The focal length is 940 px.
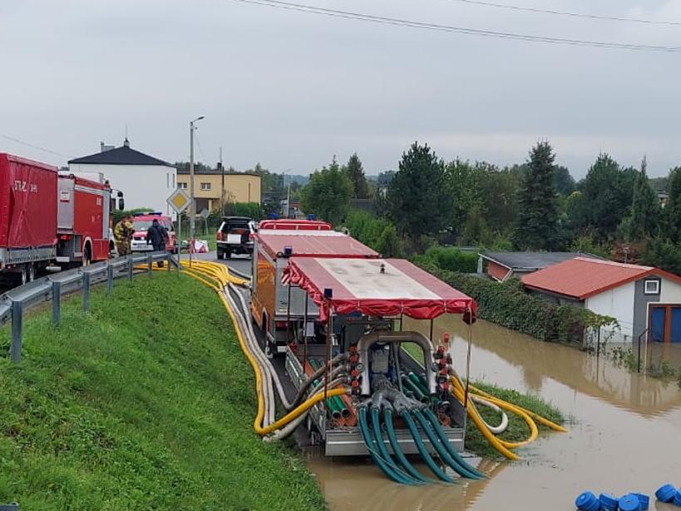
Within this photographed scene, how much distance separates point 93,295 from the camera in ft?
54.6

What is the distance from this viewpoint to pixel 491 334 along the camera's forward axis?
36.9 m

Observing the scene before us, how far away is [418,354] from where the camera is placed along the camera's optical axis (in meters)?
27.6

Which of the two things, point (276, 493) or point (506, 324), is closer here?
point (276, 493)

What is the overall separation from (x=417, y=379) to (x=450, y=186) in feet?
205

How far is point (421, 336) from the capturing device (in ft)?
48.2

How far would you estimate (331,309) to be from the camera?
13.7m

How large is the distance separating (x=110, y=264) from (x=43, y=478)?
11.1 metres

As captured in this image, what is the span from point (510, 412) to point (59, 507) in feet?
46.3

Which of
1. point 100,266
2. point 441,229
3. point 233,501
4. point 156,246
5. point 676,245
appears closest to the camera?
point 233,501

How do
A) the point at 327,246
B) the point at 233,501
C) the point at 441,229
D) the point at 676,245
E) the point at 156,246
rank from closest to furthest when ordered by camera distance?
the point at 233,501, the point at 327,246, the point at 156,246, the point at 676,245, the point at 441,229

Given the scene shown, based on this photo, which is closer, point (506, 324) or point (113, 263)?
point (113, 263)

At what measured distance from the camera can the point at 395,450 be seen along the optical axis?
14374 mm

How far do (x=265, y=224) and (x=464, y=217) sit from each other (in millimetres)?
52148

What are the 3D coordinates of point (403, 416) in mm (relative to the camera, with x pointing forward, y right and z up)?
(14659, 981, -2509)

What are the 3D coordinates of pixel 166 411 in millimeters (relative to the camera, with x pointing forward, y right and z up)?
(11073, -2057, -1844)

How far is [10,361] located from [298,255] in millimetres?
9465

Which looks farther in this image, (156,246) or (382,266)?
(156,246)

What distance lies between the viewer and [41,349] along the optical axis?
33.3 feet

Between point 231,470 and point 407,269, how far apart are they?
7164mm

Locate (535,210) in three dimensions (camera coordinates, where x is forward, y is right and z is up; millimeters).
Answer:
(68303, 14131, 3217)

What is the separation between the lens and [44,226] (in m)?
21.7

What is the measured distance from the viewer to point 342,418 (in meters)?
14.5
